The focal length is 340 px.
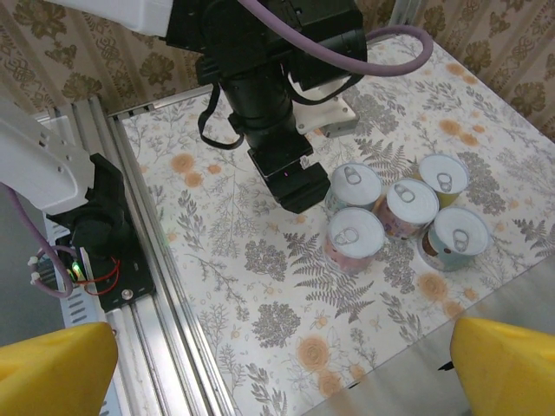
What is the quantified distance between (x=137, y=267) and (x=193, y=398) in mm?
185

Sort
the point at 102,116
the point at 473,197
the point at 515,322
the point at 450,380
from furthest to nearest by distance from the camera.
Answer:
the point at 102,116 > the point at 473,197 > the point at 515,322 > the point at 450,380

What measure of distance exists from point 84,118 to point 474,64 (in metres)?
0.80

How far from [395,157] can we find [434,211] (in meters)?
0.16

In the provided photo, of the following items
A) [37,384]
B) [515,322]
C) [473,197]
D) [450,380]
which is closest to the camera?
[37,384]

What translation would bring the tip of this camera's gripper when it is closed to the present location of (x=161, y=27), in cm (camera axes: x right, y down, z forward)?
(-7.7, -15.1, 12.0)

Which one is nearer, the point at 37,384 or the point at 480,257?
the point at 37,384

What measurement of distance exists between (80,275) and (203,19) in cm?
38.9

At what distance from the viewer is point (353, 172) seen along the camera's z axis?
500 millimetres

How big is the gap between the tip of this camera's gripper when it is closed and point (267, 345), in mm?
365

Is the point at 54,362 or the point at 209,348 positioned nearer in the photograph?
the point at 54,362

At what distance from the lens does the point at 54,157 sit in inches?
12.63

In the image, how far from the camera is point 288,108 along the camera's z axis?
327 mm

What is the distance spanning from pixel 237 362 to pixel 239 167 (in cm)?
30.1

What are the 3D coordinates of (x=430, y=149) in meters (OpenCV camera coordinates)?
(0.271, -0.105, 0.607)

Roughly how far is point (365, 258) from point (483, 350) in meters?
0.37

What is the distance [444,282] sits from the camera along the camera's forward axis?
0.48 meters

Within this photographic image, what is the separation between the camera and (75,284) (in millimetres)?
454

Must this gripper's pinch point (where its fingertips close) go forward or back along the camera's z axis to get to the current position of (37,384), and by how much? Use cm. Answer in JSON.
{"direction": "back", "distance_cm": 2.8}

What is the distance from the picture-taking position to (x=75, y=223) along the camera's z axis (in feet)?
1.21

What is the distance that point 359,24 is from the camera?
262 mm

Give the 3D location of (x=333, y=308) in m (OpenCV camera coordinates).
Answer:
(0.072, 0.136, 0.456)

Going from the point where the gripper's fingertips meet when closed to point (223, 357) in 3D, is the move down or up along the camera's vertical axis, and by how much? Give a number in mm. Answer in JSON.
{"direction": "down", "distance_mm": 151}

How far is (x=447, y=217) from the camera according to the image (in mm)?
467

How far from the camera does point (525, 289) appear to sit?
0.48m

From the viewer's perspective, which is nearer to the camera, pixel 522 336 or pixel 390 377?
pixel 522 336

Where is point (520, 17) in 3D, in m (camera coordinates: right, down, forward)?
(0.444, -0.351, 0.619)
